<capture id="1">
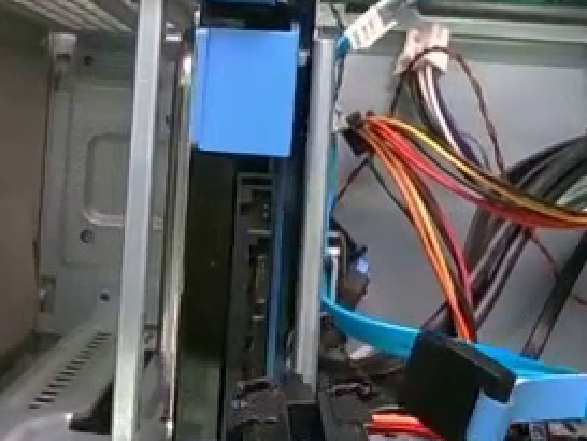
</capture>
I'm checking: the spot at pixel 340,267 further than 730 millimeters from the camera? No.
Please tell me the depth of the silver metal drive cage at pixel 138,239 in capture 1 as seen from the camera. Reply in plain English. 184 millimeters or so.
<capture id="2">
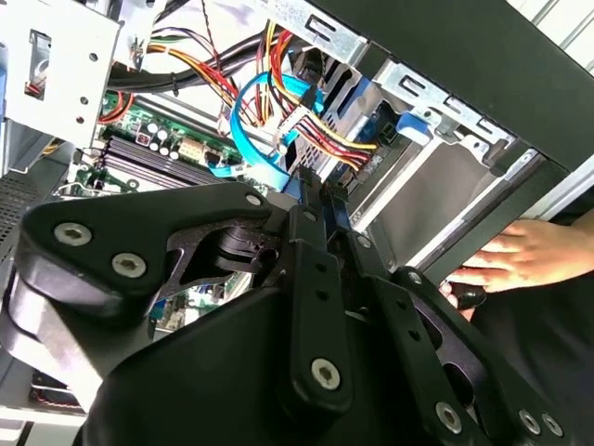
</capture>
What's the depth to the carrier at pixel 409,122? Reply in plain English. Roughly 180 millimeters from the viewpoint.
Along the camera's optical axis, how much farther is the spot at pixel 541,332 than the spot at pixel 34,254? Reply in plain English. The spot at pixel 541,332 is 493 millimeters farther back.
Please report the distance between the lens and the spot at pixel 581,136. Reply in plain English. Estimated at 176 millimeters.
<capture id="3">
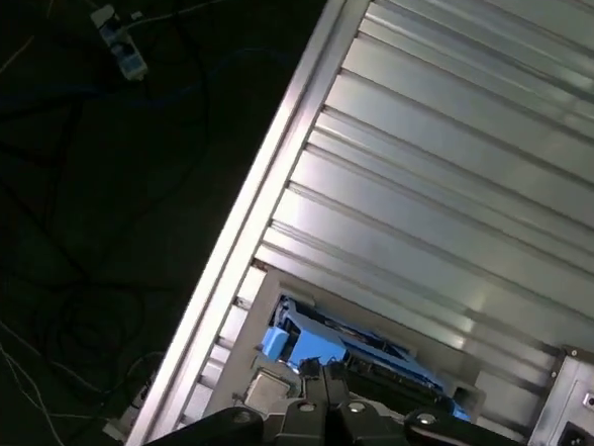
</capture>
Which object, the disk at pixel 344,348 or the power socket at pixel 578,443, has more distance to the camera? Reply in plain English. The power socket lies farther out.
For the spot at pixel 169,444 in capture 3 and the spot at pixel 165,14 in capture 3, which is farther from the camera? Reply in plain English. It would be the spot at pixel 165,14 in capture 3.
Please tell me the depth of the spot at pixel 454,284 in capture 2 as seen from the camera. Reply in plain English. 476 millimeters from the camera.
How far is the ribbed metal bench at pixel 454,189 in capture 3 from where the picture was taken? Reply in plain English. It's 378 millimeters away.
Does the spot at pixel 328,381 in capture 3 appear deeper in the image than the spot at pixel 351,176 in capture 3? No.
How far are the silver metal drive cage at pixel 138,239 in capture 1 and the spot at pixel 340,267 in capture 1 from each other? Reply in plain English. approx 139 millimeters
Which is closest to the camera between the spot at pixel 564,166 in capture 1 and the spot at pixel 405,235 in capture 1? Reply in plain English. The spot at pixel 564,166 in capture 1, by the look of it.
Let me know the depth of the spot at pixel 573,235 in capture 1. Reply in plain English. Around 338 millimeters.
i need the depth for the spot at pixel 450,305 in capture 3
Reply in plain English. Estimated at 372 millimeters.
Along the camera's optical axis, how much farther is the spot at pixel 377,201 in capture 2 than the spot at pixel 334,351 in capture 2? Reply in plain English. The spot at pixel 377,201 in capture 2 is farther by 151 millimeters.
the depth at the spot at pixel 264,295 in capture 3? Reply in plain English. Around 358 millimeters.
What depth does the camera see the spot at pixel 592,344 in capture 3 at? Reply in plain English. Estimated at 374 millimeters.
